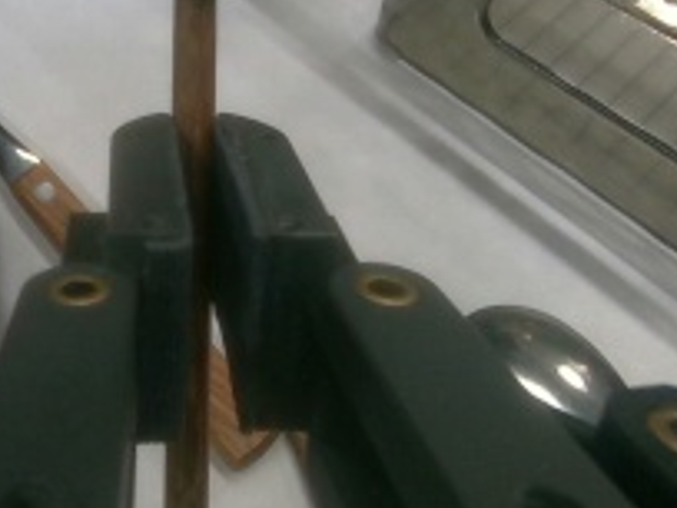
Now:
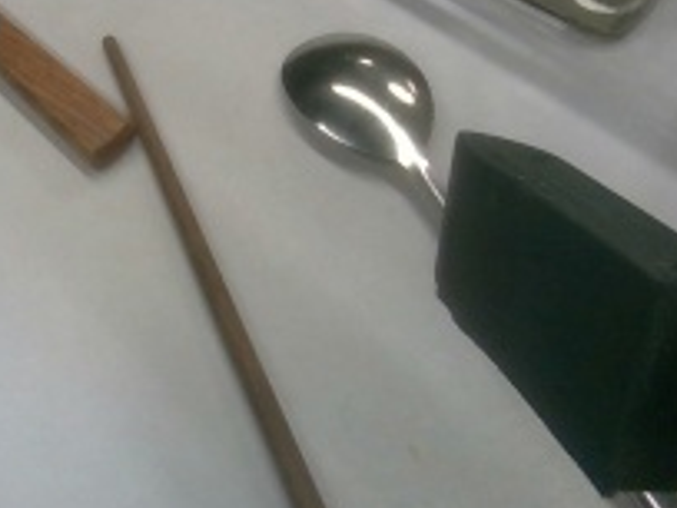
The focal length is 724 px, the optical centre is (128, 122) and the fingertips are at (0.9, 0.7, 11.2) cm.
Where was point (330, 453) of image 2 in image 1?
out of view
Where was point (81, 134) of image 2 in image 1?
[221, 441]
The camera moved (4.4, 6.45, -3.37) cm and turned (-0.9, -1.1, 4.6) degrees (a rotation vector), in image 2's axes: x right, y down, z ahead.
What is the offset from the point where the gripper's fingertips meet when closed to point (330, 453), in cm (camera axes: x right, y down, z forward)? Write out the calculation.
Same point in image 1: out of view, so can't triangulate
Depth by eye ≈ 15.9 cm
Right of the camera = (x - centre x) · depth / focal length = (330 - 128) · 15.9 / 724 = 4.4 cm
Down from the camera = (y - centre y) · depth / focal length = (453 - 122) · 15.9 / 724 = 7.3 cm
Offset = (right, down, depth) - fingertips = (4.4, 7.3, 15.9) - (0.9, 0.7, 11.2) = (3.5, 6.6, 4.7) cm
If I closed now, would that point be between the fingertips? no
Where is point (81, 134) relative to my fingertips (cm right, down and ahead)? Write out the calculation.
Same point in image 1: (221, 441)
Lens distortion: small
Without the rotation = (221, 441) rotated by (0.9, 1.1, -4.6) degrees = (259, 419)
Disparity in y = 419 - 134 = 285 px
Pixels from centre = 419 - 122 = 297 px
Depth = (focal length · move down - pixels from centre · move ahead) / disparity = (724 · 6.45 - 297 · (-3.37)) / 285 = (4669.8 - (-1000.89)) / 285 = 5670.69 / 285 = 19.9 cm
Right of the camera = (x - centre x) · depth / focal length = (81 - 128) · 19.9 / 724 = -1.3 cm
Down from the camera = (y - centre y) · depth / focal length = (134 - 122) · 19.9 / 724 = 0.3 cm
Offset = (right, down, depth) - fingertips = (-1.3, 0.3, 19.9) - (0.9, 0.7, 11.2) = (-2.2, -0.4, 8.7) cm
If I closed now, would that point be between the fingertips? no
